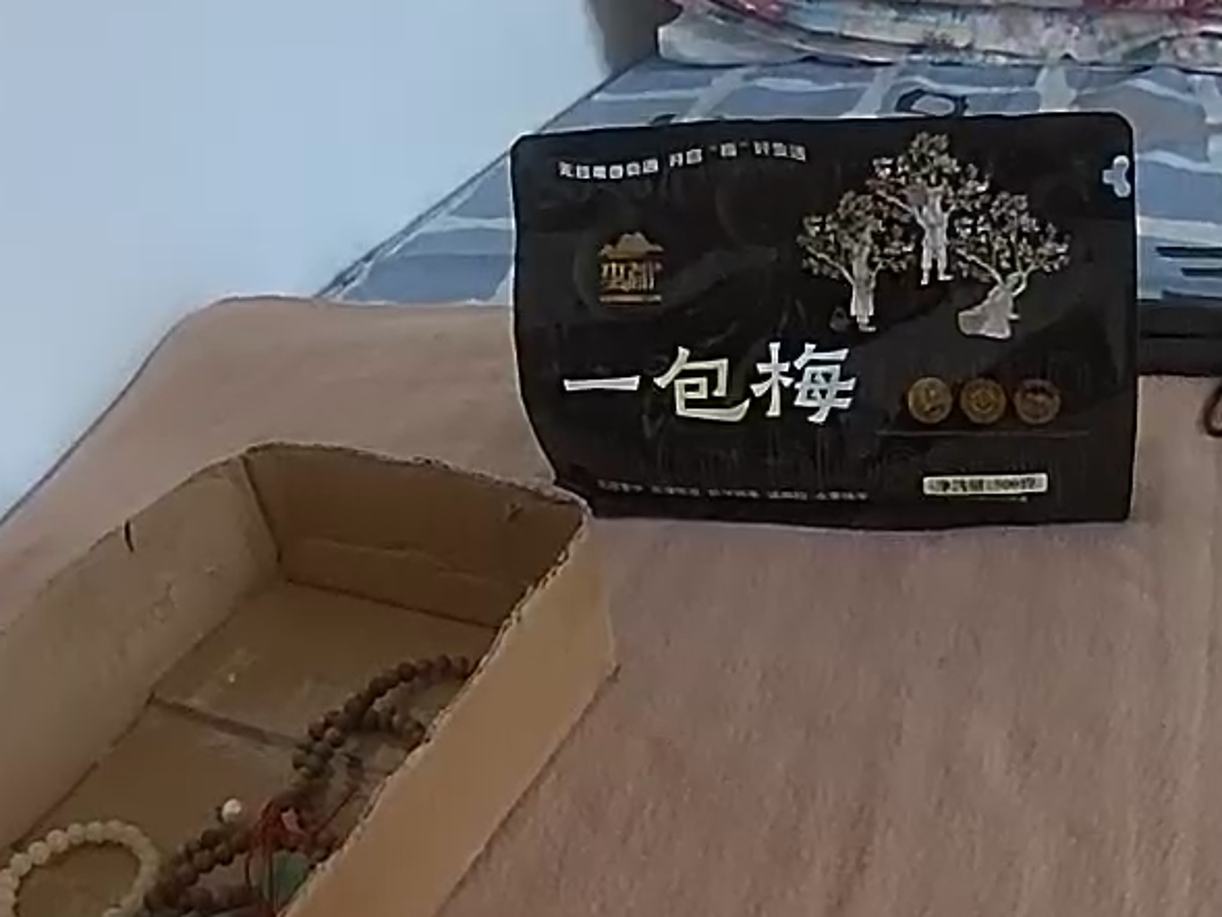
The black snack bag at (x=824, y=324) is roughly 15.1 cm across.
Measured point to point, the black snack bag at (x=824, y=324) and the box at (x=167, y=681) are 27.8 cm apart.
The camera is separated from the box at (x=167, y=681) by 44.2 cm.
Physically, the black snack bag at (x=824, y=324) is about 23.2 cm in length.
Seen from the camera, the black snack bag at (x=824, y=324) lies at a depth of 46.9 cm.
